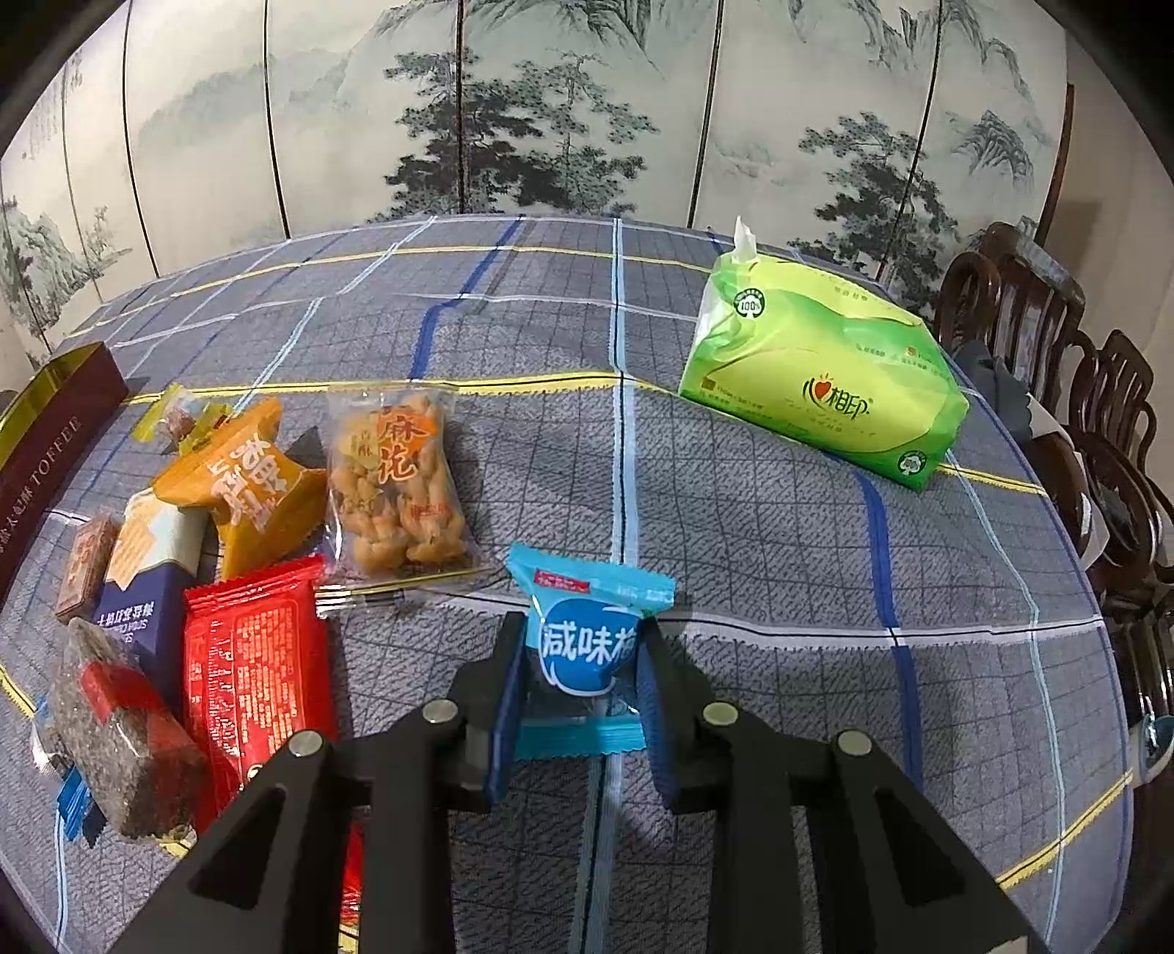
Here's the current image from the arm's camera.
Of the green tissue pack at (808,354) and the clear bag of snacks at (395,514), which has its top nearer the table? The clear bag of snacks.
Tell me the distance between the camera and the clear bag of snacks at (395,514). ~12.9 cm.
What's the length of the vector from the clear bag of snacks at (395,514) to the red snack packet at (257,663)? ~6.4 cm.
